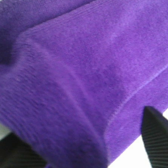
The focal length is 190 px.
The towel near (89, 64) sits 0.036 meters from the gripper's fingertips.
